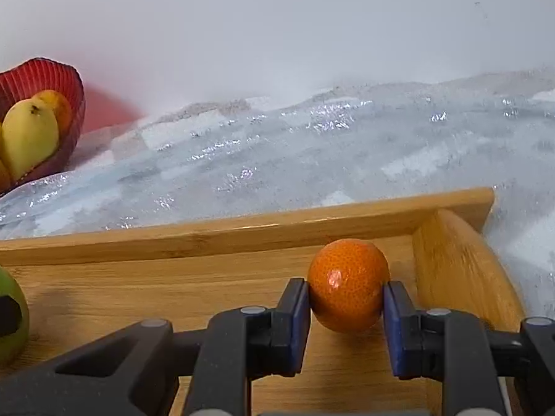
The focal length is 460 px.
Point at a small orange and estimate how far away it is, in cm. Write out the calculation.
Pixel: (350, 270)
Endpoints: (333, 330), (358, 239)
Size in the image = √((358 - 333)² + (330 - 239)²) = 94 px
Actual size ≈ 2.9 cm
Depth = focal length · actual size / size in the image = 460 · 2.9 / 94 = 14.2 cm
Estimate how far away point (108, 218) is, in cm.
32.8
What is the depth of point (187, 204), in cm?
32.6
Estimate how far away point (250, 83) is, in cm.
56.5
